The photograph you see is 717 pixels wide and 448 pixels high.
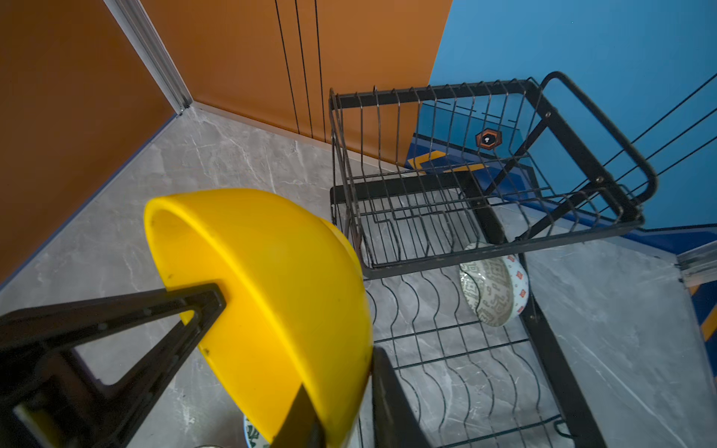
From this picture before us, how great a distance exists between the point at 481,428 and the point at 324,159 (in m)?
0.517

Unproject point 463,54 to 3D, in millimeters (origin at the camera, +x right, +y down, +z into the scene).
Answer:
(171, -232, 379)

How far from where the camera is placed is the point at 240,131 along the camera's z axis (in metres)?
0.608

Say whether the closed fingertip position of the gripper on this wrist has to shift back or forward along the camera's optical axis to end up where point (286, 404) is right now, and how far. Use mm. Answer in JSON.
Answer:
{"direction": "forward", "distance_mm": 41}

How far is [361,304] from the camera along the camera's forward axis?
84mm

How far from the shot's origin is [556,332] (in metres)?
0.413

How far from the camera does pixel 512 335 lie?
0.409m

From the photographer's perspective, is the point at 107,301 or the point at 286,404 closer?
the point at 107,301

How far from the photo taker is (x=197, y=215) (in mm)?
69

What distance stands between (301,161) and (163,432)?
0.476 meters

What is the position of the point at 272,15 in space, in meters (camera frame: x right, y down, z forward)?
(-0.136, -0.328, 0.433)

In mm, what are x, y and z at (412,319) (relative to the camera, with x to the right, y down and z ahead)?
(101, 154, 414)

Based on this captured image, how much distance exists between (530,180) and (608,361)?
0.305 meters

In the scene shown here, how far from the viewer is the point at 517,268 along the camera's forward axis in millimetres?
338

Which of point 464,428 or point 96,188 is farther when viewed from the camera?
point 96,188

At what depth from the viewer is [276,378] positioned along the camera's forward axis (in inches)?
5.60

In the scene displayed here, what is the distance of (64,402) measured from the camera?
91 mm

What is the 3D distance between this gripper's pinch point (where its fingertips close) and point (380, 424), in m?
0.026

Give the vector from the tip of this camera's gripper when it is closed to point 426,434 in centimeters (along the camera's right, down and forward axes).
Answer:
(10.3, 22.6, 25.0)

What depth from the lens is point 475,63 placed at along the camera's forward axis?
0.383 meters

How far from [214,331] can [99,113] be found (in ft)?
2.091

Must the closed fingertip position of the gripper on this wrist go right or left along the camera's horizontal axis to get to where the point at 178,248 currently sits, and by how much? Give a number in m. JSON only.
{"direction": "left", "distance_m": 0.083}

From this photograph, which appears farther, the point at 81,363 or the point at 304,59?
the point at 304,59

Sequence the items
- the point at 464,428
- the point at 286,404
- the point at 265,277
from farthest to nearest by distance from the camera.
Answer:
the point at 464,428 > the point at 286,404 > the point at 265,277

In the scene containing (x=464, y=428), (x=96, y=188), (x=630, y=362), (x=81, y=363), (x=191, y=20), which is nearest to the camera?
(x=81, y=363)

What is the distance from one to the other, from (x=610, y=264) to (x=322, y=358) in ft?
2.113

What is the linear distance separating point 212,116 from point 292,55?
0.938 ft
